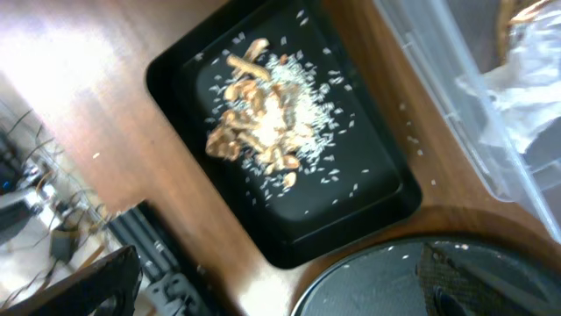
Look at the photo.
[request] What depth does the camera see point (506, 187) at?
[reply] 29.4 cm
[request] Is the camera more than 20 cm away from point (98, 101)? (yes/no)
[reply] yes
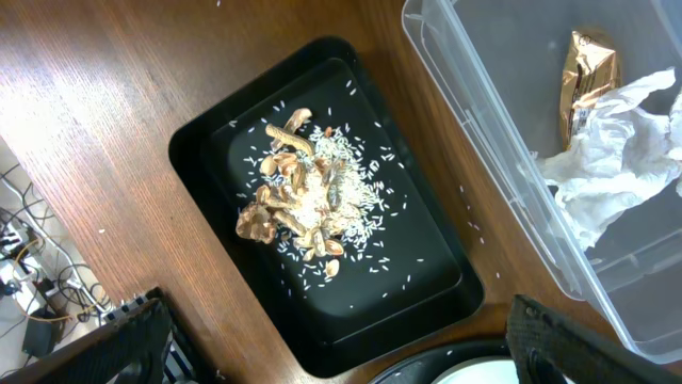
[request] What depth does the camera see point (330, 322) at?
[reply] 36.5 cm
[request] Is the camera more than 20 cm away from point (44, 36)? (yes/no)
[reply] yes
